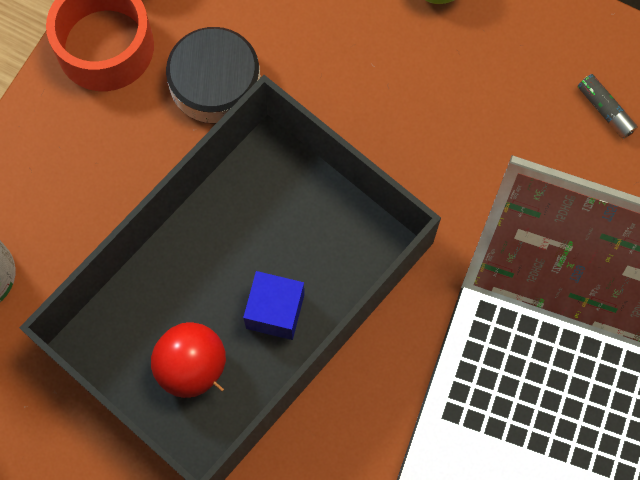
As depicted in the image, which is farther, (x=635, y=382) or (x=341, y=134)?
(x=341, y=134)

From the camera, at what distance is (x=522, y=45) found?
45.38 inches

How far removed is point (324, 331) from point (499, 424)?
0.17m

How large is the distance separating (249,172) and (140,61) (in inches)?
5.68

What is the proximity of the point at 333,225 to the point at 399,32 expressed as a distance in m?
0.20

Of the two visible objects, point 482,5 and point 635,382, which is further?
point 482,5

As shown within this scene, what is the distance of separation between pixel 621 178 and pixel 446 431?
28.7 cm

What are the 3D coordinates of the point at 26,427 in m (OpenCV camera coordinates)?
(-0.252, 0.161, 1.047)

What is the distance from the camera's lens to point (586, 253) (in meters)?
0.97

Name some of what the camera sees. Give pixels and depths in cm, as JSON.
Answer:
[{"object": "battery", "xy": [607, 106], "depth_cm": 111.6}]

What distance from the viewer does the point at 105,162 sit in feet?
3.67

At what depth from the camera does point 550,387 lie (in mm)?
1044

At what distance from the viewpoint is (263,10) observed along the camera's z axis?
1.16 meters

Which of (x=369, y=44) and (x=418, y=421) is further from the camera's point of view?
(x=369, y=44)

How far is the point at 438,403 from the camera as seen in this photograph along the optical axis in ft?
3.42

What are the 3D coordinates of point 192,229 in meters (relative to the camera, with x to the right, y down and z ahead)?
(-0.115, -0.009, 1.096)

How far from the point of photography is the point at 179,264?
42.76 inches

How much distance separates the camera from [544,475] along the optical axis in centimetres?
102.3
